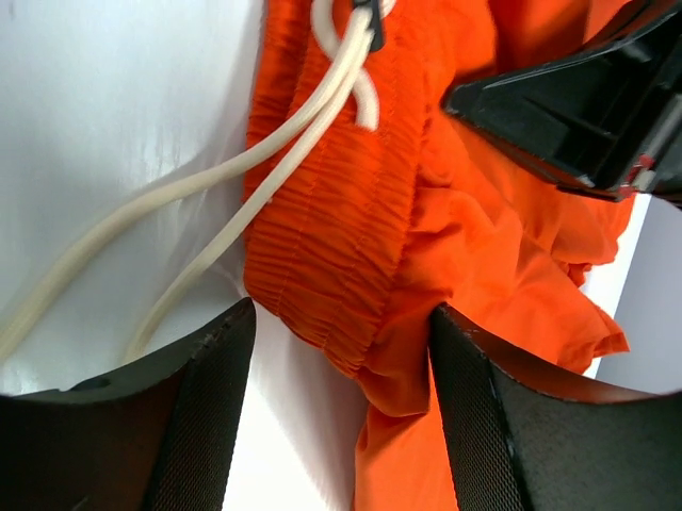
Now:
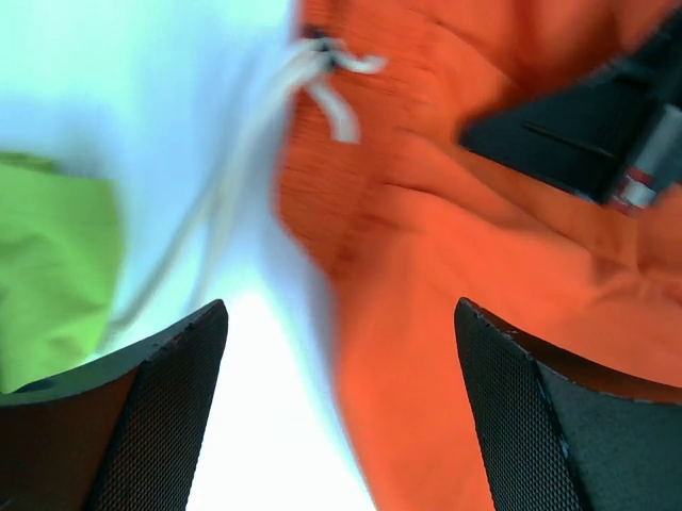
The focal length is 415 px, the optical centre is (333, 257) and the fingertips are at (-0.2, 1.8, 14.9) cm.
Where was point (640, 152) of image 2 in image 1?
[653, 139]
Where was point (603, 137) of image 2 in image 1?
[602, 117]
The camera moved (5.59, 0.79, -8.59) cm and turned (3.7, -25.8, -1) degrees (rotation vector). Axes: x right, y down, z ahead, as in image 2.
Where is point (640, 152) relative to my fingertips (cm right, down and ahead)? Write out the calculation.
Match in image 1: (653, 139)
Lens distortion: small
Corrected for the turn = (653, 139) rotated by (-3.7, 25.8, 1) degrees = (1148, 103)
Shift in x = 1148 − 640 = 508 px
Pixels from centre = 1148 − 333 = 815 px
Depth = (focal length × move right − pixels from centre × move ahead) / shift = (415 × 5.59 − 815 × (-8.59)) / 508 = (2319.85 − (-7000.85)) / 508 = 9320.7 / 508 = 18.3 cm
Right of the camera ≈ 13.9 cm
Down from the camera ≈ -4.7 cm
From the fingertips = (right, down, depth) − fingertips = (13.9, -4.7, 18.3) − (-0.2, 1.8, 14.9) = (14.1, -6.5, 3.4) cm
Would the fingertips close on that exact spot? no
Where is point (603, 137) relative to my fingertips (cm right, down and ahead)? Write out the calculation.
Match in image 1: (602, 117)
Lens distortion: small
Corrected for the turn = (602, 117) rotated by (-3.7, 25.8, 1) degrees = (1004, 82)
Shift in x = 1004 − 603 = 401 px
Pixels from centre = 1004 − 333 = 671 px
Depth = (focal length × move right − pixels from centre × move ahead) / shift = (415 × 5.59 − 671 × (-8.59)) / 401 = (2319.85 − (-5763.89)) / 401 = 8083.74 / 401 = 20.2 cm
Right of the camera ≈ 13.5 cm
Down from the camera ≈ -5.9 cm
From the fingertips = (right, down, depth) − fingertips = (13.5, -5.9, 20.2) − (-0.2, 1.8, 14.9) = (13.7, -7.7, 5.3) cm
Would the fingertips close on that exact spot? no
